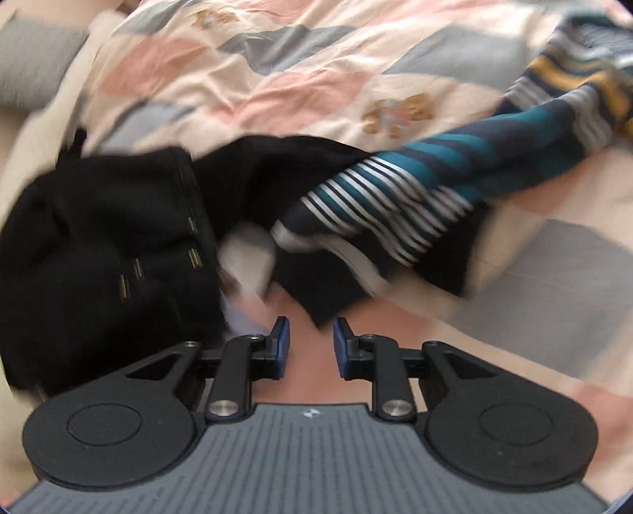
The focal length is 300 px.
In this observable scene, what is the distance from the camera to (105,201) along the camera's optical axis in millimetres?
206

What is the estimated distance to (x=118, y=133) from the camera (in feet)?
1.179

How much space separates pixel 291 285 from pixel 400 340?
107mm

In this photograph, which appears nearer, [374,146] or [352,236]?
[352,236]

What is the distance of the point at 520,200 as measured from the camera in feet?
0.734

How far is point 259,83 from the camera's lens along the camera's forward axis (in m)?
0.373

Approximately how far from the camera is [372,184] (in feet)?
0.681

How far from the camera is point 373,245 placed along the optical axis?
0.761 ft

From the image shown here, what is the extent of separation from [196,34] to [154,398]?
0.521m

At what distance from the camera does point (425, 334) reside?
222 millimetres

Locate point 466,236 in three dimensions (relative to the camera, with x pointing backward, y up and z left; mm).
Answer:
(-211, 12, -122)

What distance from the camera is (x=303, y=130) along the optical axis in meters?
0.325

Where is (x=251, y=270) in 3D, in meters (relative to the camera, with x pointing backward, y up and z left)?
(-0.292, -0.018, 0.060)

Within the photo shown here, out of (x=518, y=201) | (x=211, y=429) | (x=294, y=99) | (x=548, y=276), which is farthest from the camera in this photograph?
(x=294, y=99)

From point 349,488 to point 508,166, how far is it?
0.249 metres

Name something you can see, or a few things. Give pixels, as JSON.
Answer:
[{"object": "black garment", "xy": [99, 245]}]

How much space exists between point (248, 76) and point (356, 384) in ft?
1.364

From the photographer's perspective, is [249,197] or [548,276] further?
[249,197]
